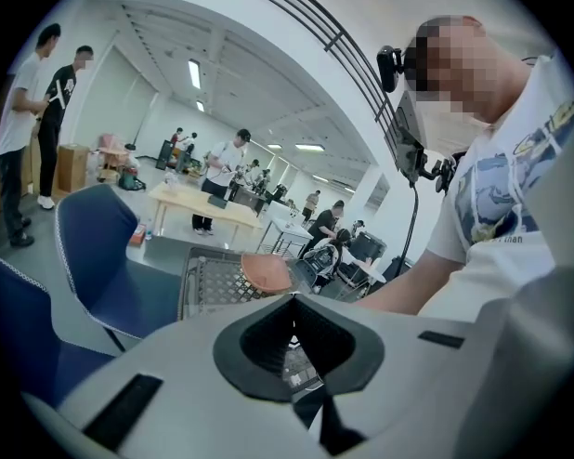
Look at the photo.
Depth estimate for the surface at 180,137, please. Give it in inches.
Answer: 150.5
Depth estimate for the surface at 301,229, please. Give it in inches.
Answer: 100.8
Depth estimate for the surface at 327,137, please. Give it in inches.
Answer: 117.9
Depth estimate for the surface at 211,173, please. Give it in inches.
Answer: 76.1
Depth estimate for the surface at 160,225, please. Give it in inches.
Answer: 68.9
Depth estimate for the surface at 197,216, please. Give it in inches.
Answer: 87.8
